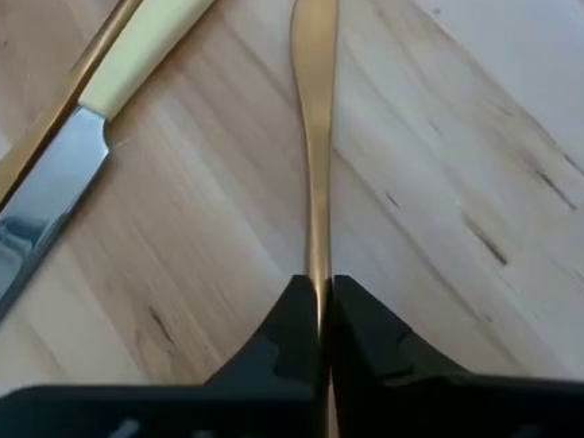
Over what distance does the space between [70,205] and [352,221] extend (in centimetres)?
6.8

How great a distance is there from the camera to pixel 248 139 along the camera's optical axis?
111 millimetres

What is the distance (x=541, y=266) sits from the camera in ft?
0.359

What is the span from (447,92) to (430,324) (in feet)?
0.205

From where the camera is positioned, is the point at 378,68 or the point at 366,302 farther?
the point at 378,68

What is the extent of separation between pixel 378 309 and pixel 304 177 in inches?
1.56

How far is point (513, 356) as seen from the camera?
102mm

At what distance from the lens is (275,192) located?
0.108m

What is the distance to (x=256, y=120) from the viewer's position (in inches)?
4.44

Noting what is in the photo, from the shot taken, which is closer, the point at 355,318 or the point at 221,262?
the point at 355,318

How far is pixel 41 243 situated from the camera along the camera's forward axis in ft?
0.321

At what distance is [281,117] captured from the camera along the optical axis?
11.3cm

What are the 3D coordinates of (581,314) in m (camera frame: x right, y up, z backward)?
(0.069, -0.023, -0.107)

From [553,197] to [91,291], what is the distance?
0.383ft

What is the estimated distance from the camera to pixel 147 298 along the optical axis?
9.8 centimetres

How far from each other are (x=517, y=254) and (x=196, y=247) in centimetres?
7.8

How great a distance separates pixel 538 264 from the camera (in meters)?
0.109

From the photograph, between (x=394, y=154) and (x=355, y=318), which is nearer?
(x=355, y=318)

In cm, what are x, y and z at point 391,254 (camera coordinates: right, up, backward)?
(2.4, -0.8, -10.7)

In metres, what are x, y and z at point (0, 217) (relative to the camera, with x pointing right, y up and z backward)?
(-0.068, 0.000, -0.099)
